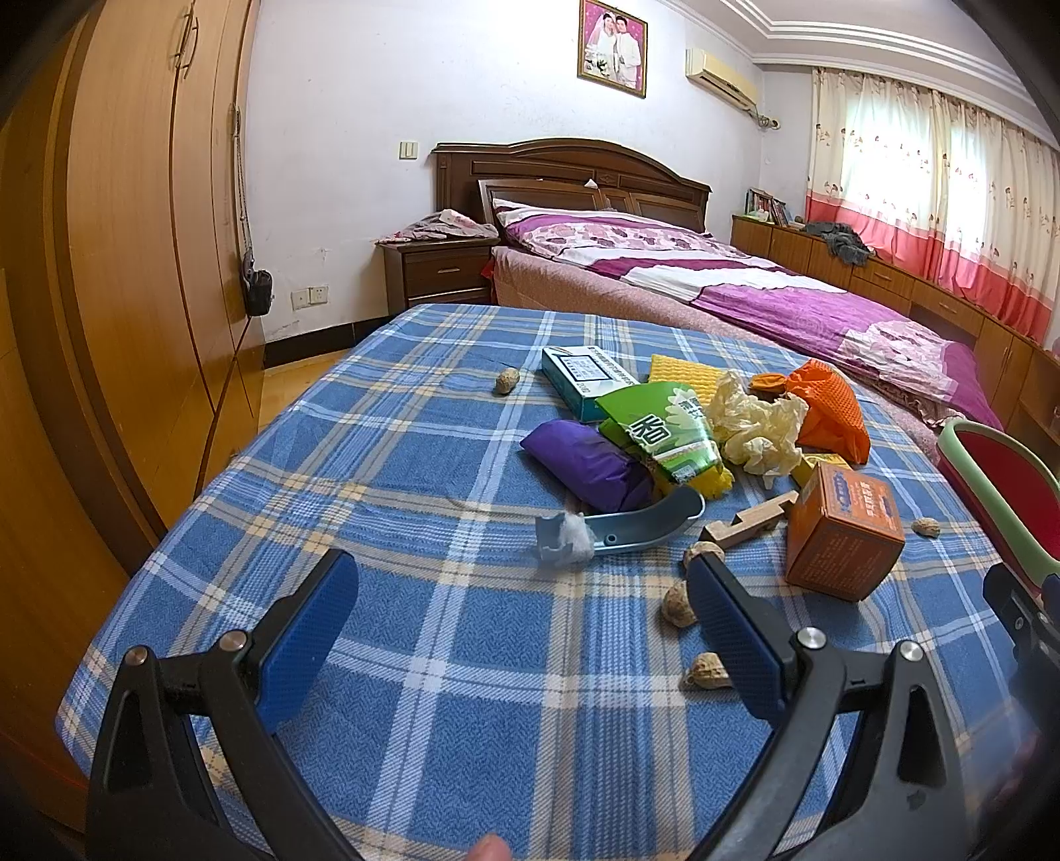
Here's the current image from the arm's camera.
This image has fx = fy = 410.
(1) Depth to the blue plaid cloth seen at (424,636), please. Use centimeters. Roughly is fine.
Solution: 14 centimeters
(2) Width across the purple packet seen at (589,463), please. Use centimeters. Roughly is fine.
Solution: 3 centimeters
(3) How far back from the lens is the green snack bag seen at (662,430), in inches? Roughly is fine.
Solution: 7 inches
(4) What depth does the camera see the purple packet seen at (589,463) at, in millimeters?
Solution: 193 millimeters
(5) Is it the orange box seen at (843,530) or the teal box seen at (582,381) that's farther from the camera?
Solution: the teal box
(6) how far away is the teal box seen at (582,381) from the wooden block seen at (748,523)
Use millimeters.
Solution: 145 millimeters
